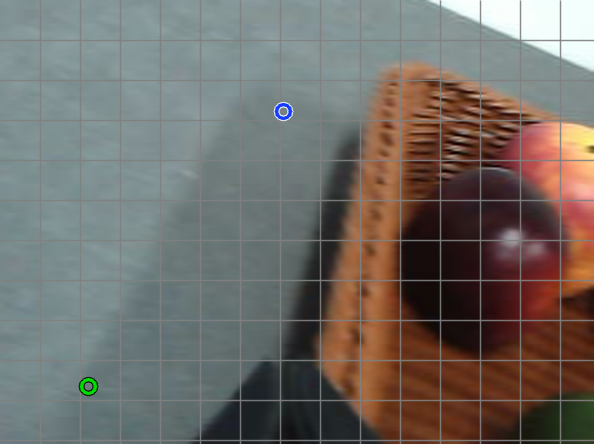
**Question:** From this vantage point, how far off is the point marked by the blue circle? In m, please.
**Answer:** Roughly 0.442 metres.

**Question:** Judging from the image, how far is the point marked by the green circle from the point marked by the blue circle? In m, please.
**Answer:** Roughly 0.225 metres.

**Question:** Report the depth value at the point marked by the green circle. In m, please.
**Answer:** Roughly 0.253 metres.

